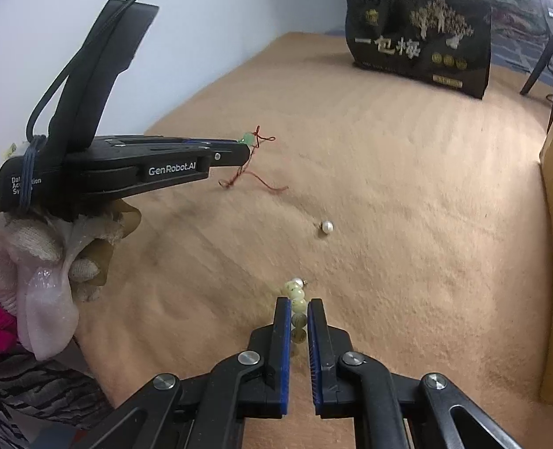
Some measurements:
What is the true 3D distance from the surface at (107, 365) to the surface at (480, 75)? -> 22 in
Give an estimate of the distance between the surface at (292, 55) and the surface at (199, 290). -> 20 in
Am I right that the surface at (199, 290) is closer to the camera than the surface at (372, 108), or not? Answer yes or no. -> Yes
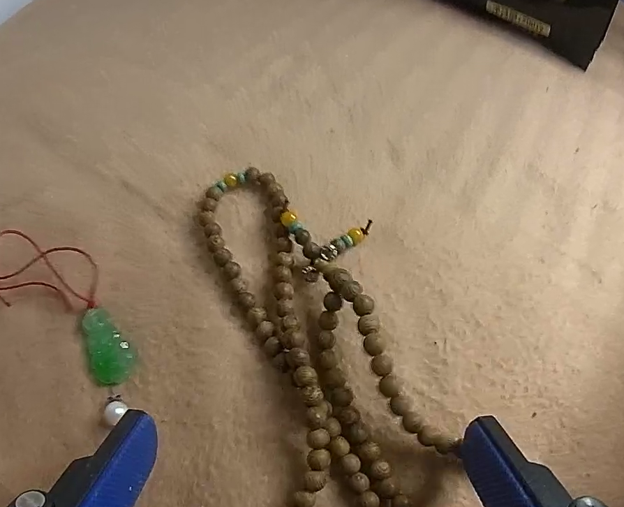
What is the true 3D distance from the surface at (604, 296) to the surface at (17, 107)? -> 13 in
Give an estimate of the distance between the surface at (97, 468) and the surface at (254, 479). -> 2 in
Am I right that the surface at (604, 296) is closer to the camera than the surface at (410, 82), or not? Answer yes or no. -> Yes
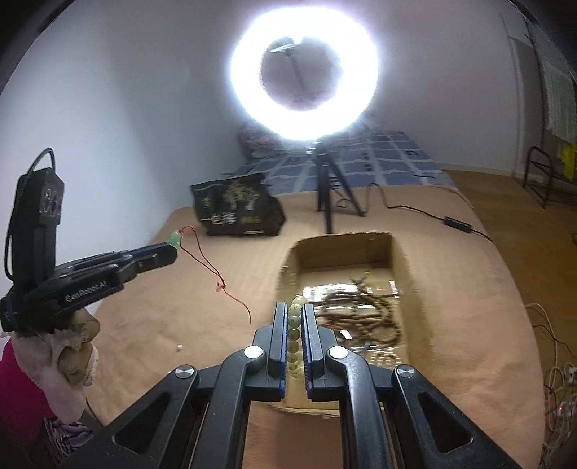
What is the true 3D distance from the surface at (444, 357) to the surface at (372, 342)? -> 4 in
Give an estimate of the distance between the surface at (444, 279) and the surface at (251, 227). -> 17 in
Am I right that the surface at (372, 342) is closer to the camera than the surface at (444, 279), or not? Answer yes or no. -> Yes
